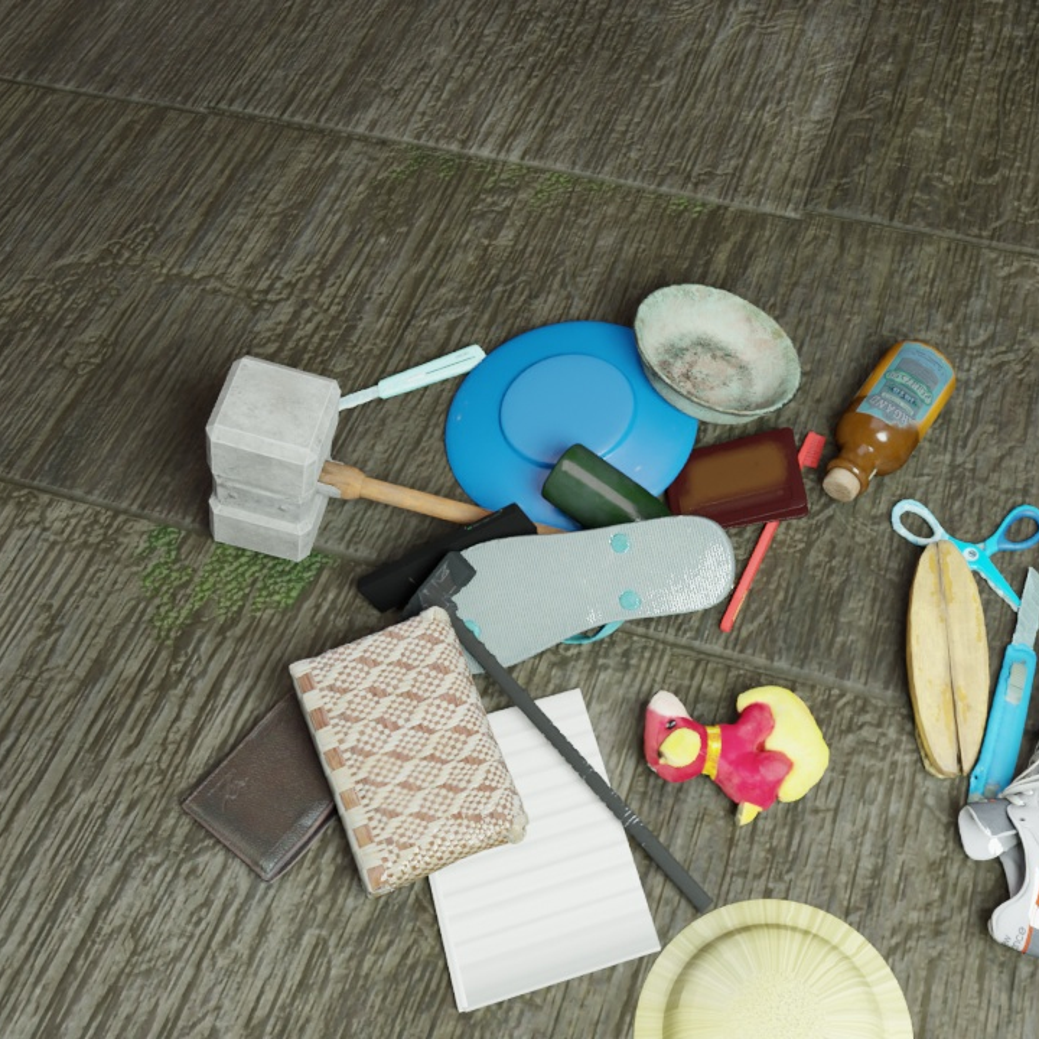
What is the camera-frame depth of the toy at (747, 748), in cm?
97.1
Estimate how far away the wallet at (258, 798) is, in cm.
98.4
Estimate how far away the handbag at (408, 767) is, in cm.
96.2
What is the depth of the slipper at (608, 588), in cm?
102.5
